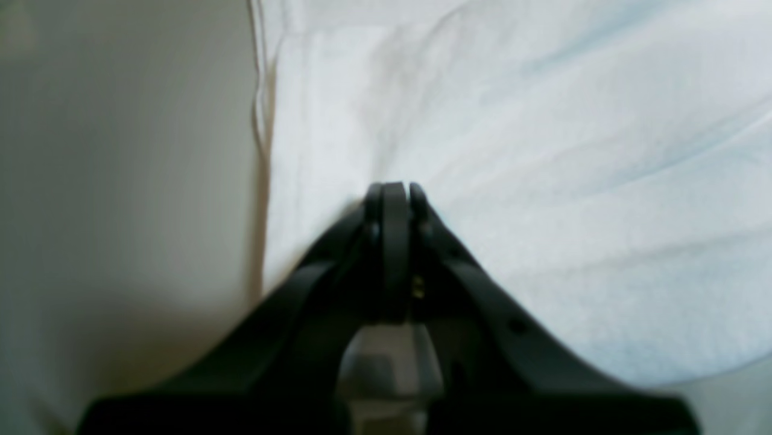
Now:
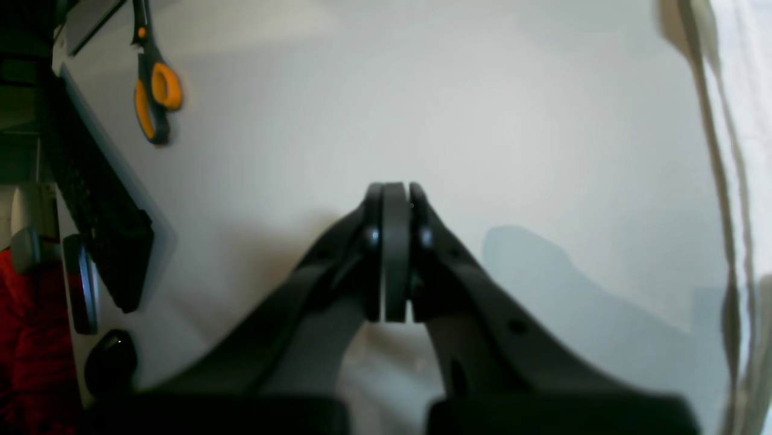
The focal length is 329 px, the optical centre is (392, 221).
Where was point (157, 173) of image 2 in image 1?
out of view
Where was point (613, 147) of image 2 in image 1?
[259, 151]
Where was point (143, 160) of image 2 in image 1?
out of view
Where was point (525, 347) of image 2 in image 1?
on the gripper
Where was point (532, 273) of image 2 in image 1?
[175, 298]
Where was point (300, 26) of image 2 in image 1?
out of view
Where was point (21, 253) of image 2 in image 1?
out of view
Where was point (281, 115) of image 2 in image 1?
out of view
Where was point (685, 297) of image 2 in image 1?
hidden
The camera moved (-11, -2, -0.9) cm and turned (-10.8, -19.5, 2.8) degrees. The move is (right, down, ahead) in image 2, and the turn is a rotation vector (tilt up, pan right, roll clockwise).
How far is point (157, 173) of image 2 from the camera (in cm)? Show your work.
In image 1: out of view, so can't triangulate
Depth ≈ 36.1 cm
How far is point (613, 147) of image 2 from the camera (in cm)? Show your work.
In image 1: (259, 151)
Lens distortion: small
Corrected for the turn = (259, 151) rotated by (10.8, 19.5, -2.8) degrees = (369, 94)
Parallax in x = 369 - 613 = -244 px
Pixels from centre = 369 - 392 = -23 px
Depth = (focal length · move right - pixels from centre · move ahead) / parallax = (329 · (-11) - (-23) · (-0.9)) / (-244) = (-3619 - 20.7) / (-244) = -3639.7 / (-244) = 14.9 cm
